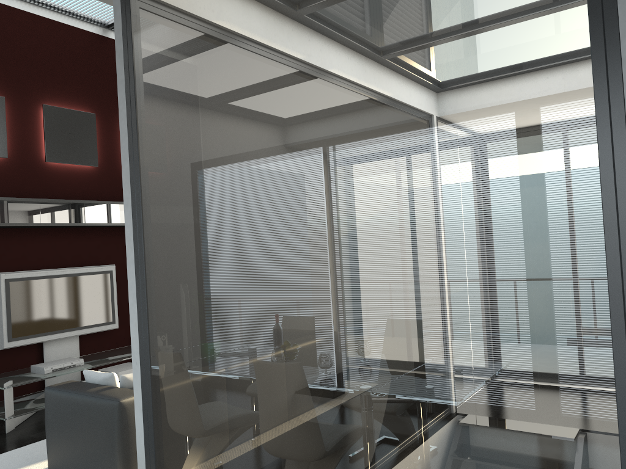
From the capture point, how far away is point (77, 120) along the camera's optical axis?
21.9 ft

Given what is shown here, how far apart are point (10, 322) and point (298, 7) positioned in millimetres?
5374

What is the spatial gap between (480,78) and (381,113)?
0.95ft

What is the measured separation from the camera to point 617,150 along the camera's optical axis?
3.96 ft

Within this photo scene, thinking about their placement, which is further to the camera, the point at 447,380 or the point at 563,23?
the point at 447,380

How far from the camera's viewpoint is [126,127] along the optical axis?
2209 mm

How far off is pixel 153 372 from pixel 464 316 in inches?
51.3

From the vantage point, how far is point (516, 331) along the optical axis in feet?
4.41

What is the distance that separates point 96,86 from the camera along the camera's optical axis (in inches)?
275

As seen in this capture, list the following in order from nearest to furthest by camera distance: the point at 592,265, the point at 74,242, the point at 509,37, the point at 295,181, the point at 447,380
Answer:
the point at 592,265 → the point at 509,37 → the point at 447,380 → the point at 295,181 → the point at 74,242

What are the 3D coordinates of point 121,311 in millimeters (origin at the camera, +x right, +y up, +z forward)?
(-2494, -1002, 7077)

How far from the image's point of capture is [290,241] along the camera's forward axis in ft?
5.72

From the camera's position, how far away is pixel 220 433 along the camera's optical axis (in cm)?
194

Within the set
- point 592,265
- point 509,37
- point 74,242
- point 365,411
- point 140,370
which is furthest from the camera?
point 74,242

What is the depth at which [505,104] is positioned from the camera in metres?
1.35

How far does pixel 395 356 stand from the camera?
5.04ft

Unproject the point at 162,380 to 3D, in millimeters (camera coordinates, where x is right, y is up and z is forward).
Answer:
(-585, -569, 2114)

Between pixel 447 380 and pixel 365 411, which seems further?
pixel 365 411

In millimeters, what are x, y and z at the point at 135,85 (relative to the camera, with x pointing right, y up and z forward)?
(-714, 601, 2180)

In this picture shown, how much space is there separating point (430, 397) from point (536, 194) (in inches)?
23.9

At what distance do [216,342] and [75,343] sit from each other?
5225mm

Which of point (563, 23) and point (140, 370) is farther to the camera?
point (140, 370)

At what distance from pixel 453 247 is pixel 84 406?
3.17m
